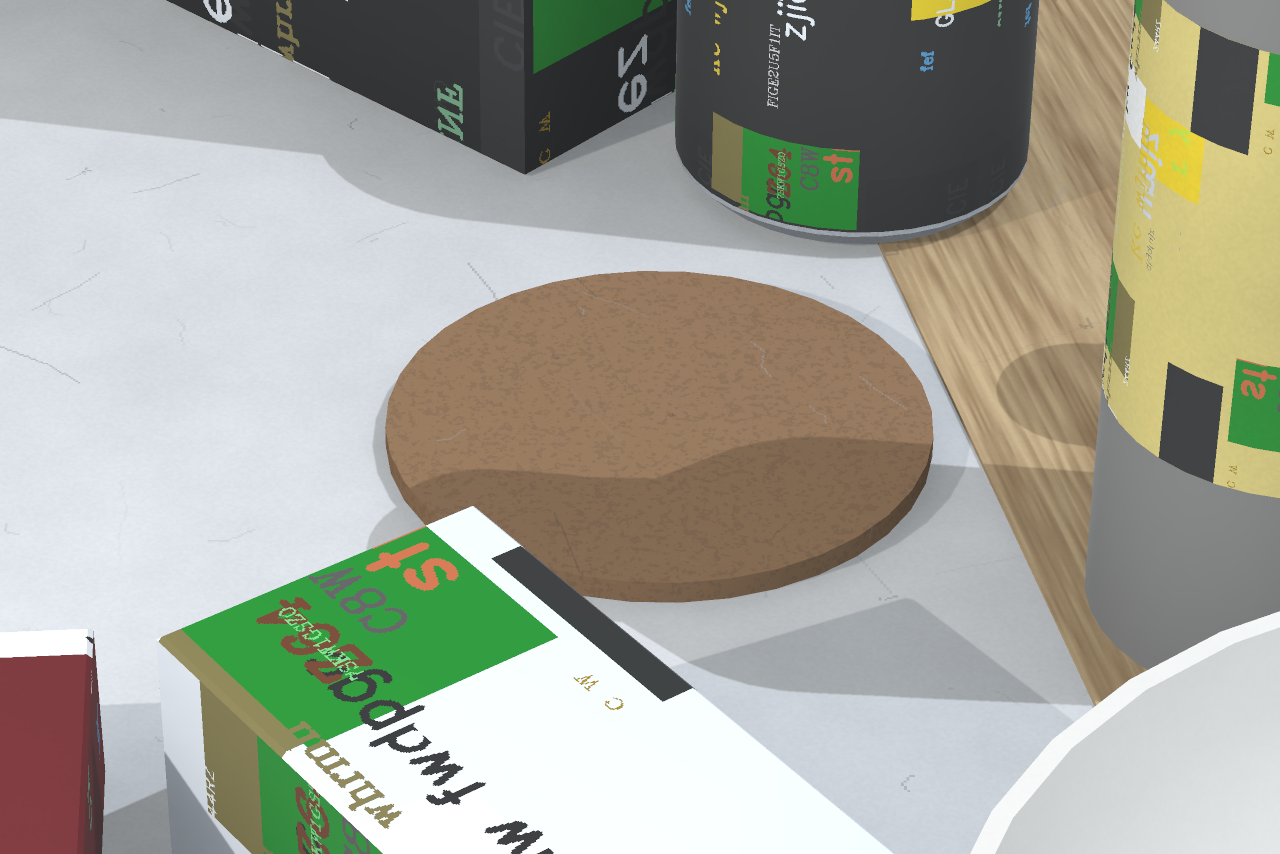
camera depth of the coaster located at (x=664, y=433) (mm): 707
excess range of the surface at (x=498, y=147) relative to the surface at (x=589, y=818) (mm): 219
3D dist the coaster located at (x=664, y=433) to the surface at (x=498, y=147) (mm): 98
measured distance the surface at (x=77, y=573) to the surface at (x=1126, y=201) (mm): 182
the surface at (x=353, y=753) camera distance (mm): 575
